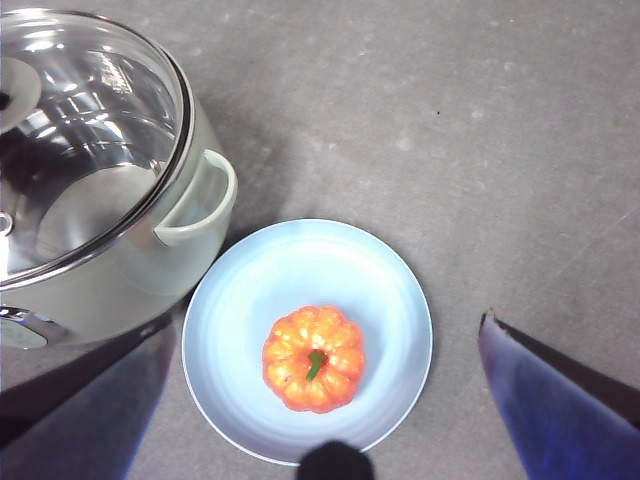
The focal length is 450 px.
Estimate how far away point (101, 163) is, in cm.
43.8
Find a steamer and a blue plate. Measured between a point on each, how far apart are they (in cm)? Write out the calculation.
Steamer: at (151, 269), depth ≈ 31.8 cm
Blue plate: at (250, 289), depth ≈ 39.9 cm
Difference in the image plane ≈ 6.0 cm
Depth difference = 39.9 − 31.8 = 8.1 cm
Total distance = √(difference in the image plane² + depth difference²) = √(6.0² + 8.1²) = 10.1 cm
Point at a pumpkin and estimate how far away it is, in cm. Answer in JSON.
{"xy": [313, 358], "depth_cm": 31.9}
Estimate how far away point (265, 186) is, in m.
0.451
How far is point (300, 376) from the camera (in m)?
0.315
